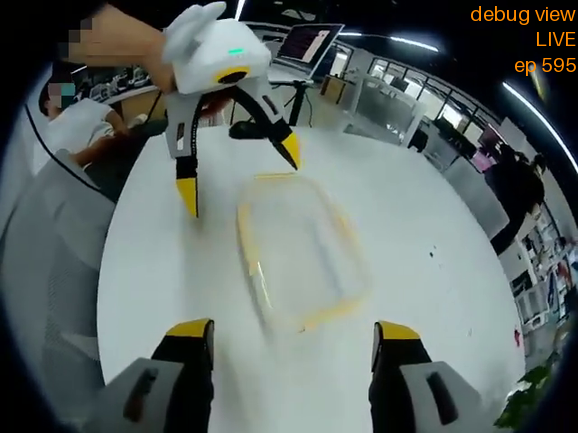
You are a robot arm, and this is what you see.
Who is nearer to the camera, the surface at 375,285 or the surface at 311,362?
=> surface at 311,362
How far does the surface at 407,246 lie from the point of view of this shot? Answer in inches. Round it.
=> 13
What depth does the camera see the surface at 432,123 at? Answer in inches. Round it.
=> 61
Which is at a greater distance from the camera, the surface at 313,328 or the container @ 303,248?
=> container @ 303,248
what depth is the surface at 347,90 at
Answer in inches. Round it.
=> 134
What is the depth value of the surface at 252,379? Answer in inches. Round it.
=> 6
